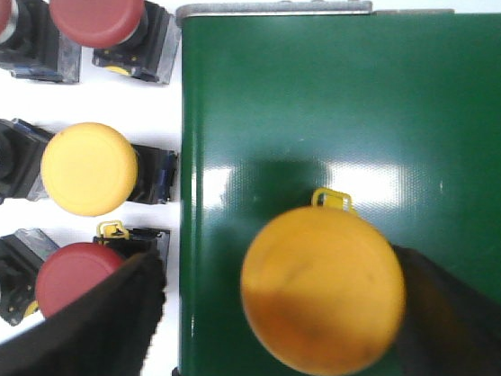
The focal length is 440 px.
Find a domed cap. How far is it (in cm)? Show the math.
Pixel: (323, 290)
Edge pixels: (268, 224), (379, 358)
Apparent size = √((379 − 268)² + (358 − 224)²) = 174 px
Actual size ≈ 4.3 cm
Depth = focal length × actual size / apparent size = 440 × 4.3 / 174 = 10.9 cm
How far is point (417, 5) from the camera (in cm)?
24.8
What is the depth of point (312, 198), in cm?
18.0
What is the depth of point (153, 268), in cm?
11.5
